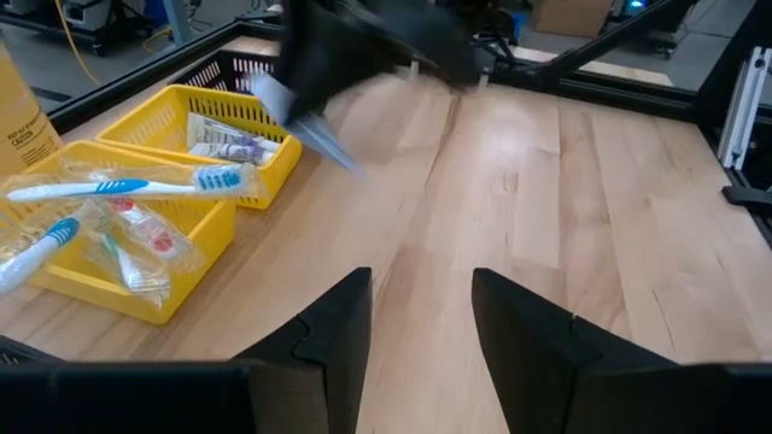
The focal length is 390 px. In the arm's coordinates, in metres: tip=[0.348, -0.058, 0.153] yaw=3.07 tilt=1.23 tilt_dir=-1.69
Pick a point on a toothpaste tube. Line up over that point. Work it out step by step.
Toothpaste tube: at (208, 132)
Going straight down, the gripper lands: below the picture
Error right in the picture ≈ -0.181 m
Error up in the picture ≈ 0.291 m
Picture right, in the arm's axes = (cos(yaw), sin(yaw)) = (cos(3.07), sin(3.07)) = (-0.997, 0.072)
Picture up, in the arm's axes = (-sin(yaw), cos(yaw)) = (-0.072, -0.997)
Move = error right × picture right + error up × picture up = -0.181 × (-0.997, 0.072) + 0.291 × (-0.072, -0.997) = (0.160, -0.303) m
Target = tip + move = (0.348, -0.058) + (0.160, -0.303) = (0.508, -0.361) m
Distance to move = √(0.160² + (-0.303)²) = 0.343 m
Lined up to begin with (within 0.02 m)? 0.343 ≥ 0.02, so no
